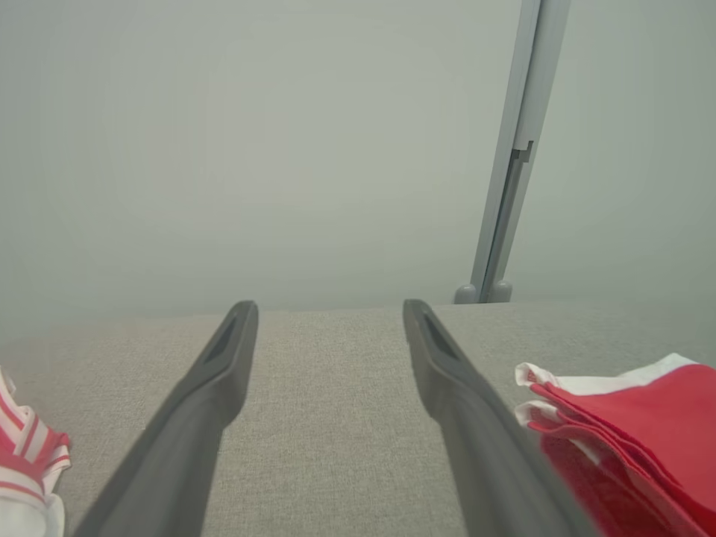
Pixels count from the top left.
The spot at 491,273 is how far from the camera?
Approximately 744 mm.

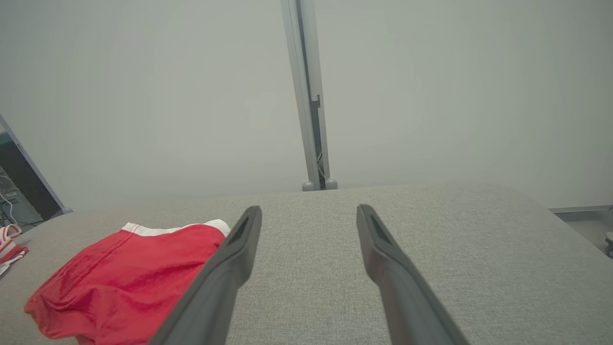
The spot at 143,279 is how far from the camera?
Approximately 244 mm.

